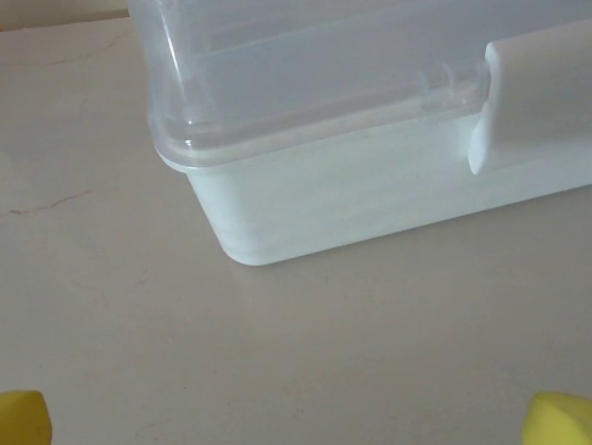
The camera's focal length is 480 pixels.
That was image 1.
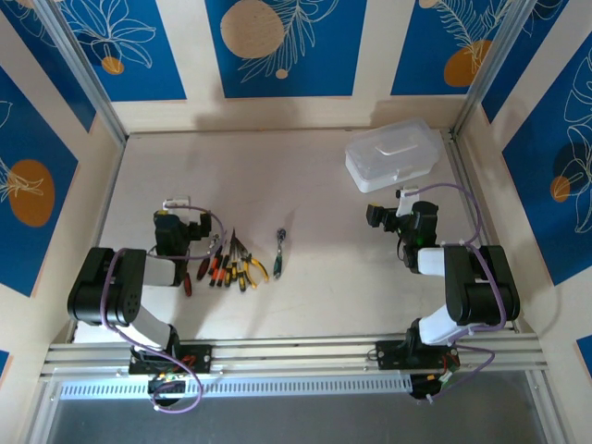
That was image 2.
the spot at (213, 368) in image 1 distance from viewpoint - 7.1 inches
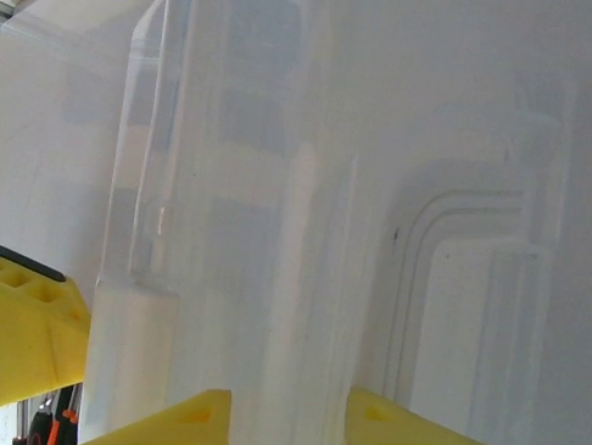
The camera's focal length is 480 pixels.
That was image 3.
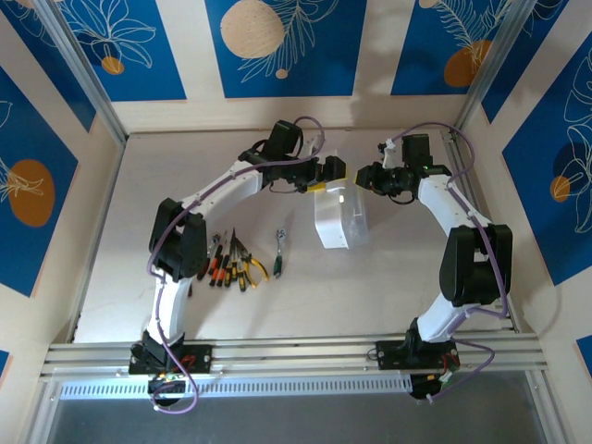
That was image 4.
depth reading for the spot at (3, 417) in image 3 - 21.6 inches
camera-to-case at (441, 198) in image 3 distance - 8.7 inches
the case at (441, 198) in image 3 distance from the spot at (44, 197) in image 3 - 18.8 inches
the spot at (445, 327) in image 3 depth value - 8.5 inches
